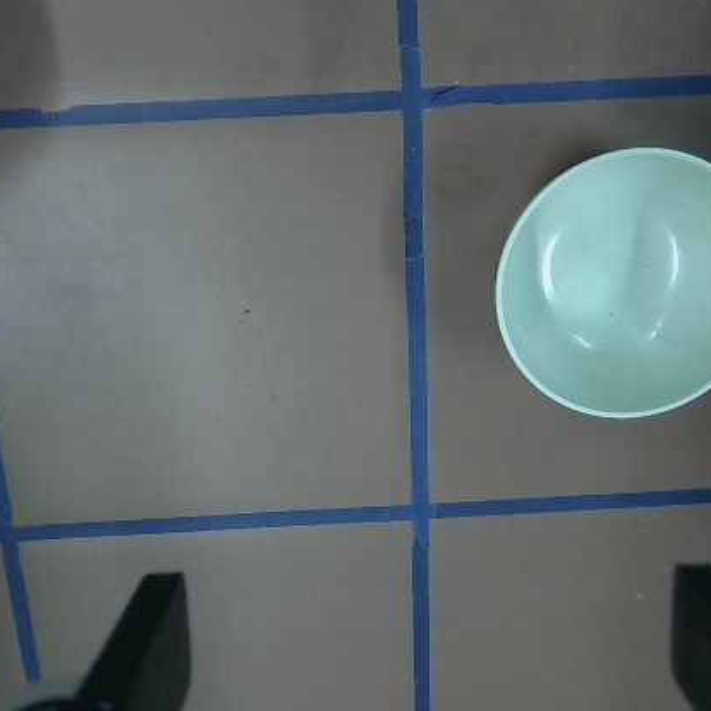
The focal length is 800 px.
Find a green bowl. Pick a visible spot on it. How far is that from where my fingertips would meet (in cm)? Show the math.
Where the fingertips would meet: pixel (424, 586), depth ≈ 16.0 cm
Green bowl: pixel (634, 273), depth ≈ 43.7 cm
Forward = object depth − fingertip depth = 43.7 − 16.0 = 27.7 cm
Right of the fingertips ≈ 13.5 cm
Down from the fingertips ≈ -7.1 cm
Distance = √(forward² + right² + down²) = √(27.7² + 13.5² + (-7.1)²) = 31.6 cm
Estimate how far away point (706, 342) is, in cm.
41.2
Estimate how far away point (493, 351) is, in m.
0.451
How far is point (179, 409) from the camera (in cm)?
45.4
